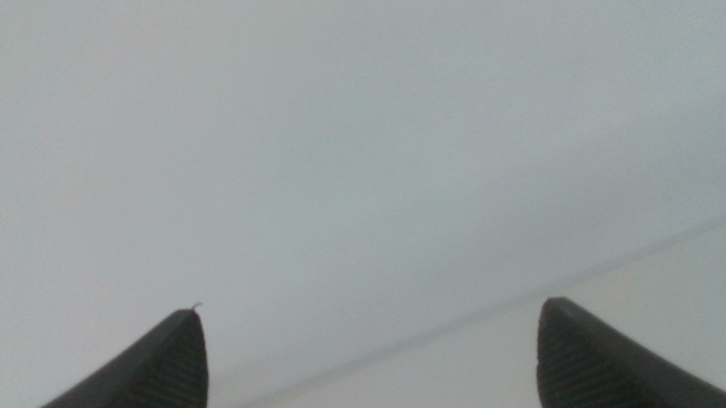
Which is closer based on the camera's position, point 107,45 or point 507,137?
point 107,45

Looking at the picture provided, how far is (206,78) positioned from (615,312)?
0.50 metres

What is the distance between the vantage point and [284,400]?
59.9cm

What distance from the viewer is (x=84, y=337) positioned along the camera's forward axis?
1.607 feet

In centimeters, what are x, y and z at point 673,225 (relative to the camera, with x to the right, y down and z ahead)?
(37.9, 2.6, 67.4)

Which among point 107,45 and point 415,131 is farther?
point 415,131

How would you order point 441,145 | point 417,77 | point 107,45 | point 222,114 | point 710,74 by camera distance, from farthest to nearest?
point 710,74 > point 441,145 > point 417,77 > point 222,114 > point 107,45

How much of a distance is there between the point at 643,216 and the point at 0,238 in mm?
652

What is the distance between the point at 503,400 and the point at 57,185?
0.46 m

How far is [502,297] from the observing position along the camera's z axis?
0.65m

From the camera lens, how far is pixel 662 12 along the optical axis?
51.4cm

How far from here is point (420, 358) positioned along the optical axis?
24.25 inches

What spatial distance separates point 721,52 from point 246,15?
0.48m

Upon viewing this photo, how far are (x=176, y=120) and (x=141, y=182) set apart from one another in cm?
5.9

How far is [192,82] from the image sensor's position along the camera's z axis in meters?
0.40

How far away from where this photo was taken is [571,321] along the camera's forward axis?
0.10 meters

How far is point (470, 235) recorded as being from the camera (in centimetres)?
58.6

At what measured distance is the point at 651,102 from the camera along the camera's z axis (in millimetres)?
566

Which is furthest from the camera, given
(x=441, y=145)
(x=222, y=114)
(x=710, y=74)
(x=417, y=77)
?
(x=710, y=74)

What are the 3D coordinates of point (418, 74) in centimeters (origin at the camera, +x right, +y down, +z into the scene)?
(4.7, -11.0, 46.4)

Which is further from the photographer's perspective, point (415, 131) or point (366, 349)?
point (366, 349)

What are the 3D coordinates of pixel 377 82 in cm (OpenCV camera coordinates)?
(1.2, -10.2, 45.5)

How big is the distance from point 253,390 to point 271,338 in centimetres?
7.4
